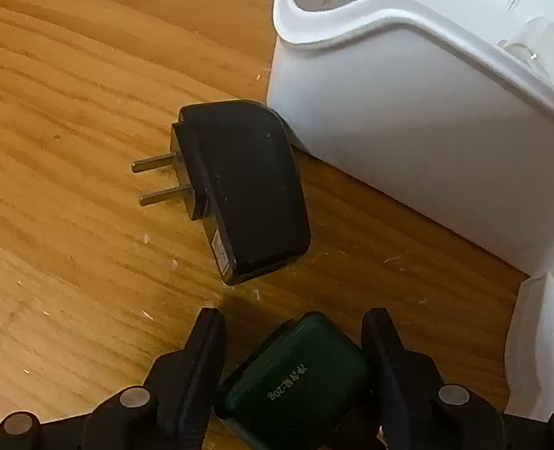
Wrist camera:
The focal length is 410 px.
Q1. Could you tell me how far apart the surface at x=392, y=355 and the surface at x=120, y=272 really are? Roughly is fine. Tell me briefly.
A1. 89mm or so.

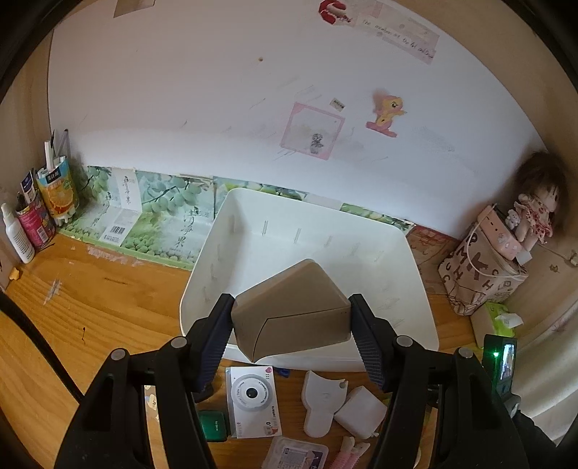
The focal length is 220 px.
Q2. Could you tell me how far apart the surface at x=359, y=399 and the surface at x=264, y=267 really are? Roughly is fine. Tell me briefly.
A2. 242mm or so.

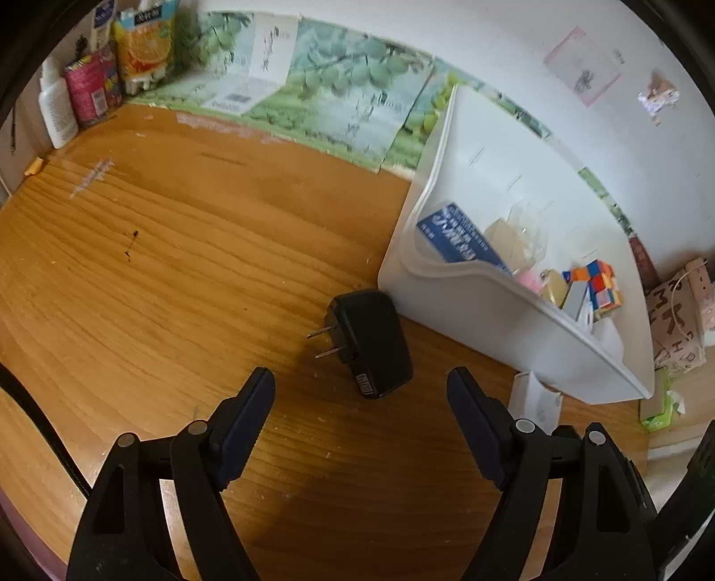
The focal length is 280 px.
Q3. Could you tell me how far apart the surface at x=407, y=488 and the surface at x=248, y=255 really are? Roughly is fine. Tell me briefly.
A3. 180mm or so.

